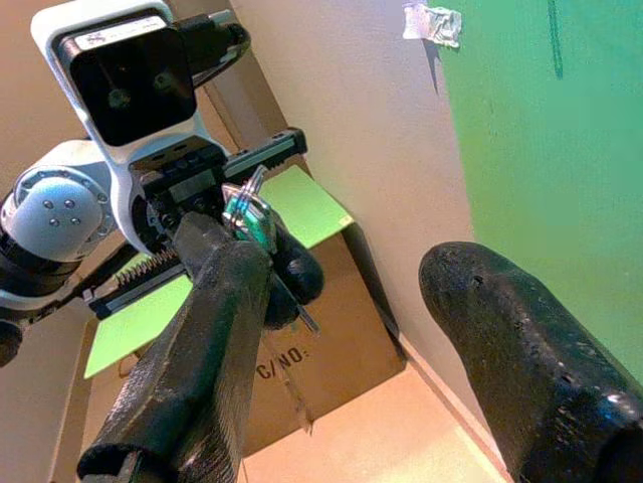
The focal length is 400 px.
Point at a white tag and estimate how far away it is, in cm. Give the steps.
Position in the image: (113, 34)
Endpoints: (78, 44), (163, 20)
Span in pixels = sqrt((163 - 78)^2 + (44 - 20)^2) = 88 px
Real span: about 3.0 cm
Depth = focal length * real span / span in pixels = 400 * 3.0 / 88 = 13.6 cm
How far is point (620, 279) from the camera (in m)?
0.246
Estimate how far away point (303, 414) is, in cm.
100.0
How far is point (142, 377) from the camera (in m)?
0.060
